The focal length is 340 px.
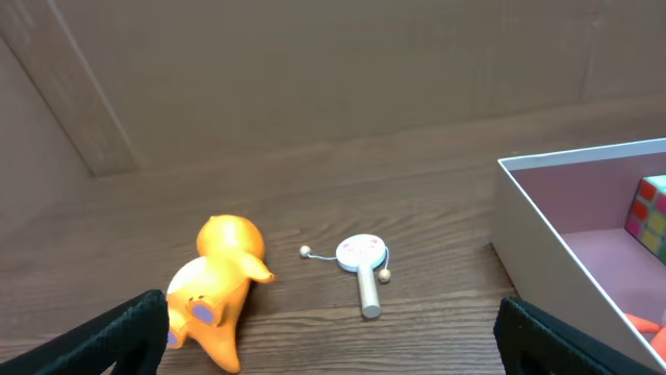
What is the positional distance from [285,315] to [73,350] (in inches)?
9.92

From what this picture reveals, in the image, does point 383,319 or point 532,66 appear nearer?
point 383,319

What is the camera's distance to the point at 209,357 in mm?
275

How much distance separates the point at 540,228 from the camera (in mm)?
229

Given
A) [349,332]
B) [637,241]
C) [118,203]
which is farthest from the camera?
[118,203]

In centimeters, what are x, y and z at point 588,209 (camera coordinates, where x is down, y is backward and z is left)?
(2.0, -30.6, -23.2)

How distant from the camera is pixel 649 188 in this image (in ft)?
0.93

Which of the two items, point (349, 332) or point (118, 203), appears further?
point (118, 203)

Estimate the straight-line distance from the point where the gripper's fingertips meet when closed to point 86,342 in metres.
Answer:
0.06

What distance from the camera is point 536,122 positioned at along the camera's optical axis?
52.9 cm

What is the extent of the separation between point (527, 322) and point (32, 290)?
52.2 cm

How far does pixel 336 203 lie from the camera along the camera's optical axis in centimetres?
43.7

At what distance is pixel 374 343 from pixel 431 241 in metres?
0.13

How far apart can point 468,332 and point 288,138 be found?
0.45 m

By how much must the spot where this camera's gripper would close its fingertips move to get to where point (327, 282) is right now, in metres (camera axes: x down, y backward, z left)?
(0.057, -0.229, 0.007)

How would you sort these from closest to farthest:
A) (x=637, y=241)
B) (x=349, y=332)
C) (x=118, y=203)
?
(x=349, y=332), (x=637, y=241), (x=118, y=203)

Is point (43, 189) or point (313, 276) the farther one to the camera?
point (43, 189)

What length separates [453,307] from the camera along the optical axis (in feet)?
0.90

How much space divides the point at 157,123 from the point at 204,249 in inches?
15.28

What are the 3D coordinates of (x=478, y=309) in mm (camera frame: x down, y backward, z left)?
(97, -269, -115)

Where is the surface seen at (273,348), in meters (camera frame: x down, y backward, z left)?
(0.130, -0.273, 0.050)

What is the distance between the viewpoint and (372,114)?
582 millimetres

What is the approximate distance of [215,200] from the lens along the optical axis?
0.50 m

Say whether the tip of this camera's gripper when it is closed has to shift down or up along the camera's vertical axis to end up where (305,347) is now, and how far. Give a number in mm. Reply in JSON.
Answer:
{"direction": "down", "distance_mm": 93}

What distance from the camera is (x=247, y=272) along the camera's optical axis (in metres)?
0.28

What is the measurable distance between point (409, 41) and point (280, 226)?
0.34 m

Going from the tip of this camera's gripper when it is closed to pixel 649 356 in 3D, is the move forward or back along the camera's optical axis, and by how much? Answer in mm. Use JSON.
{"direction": "forward", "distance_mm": 48}
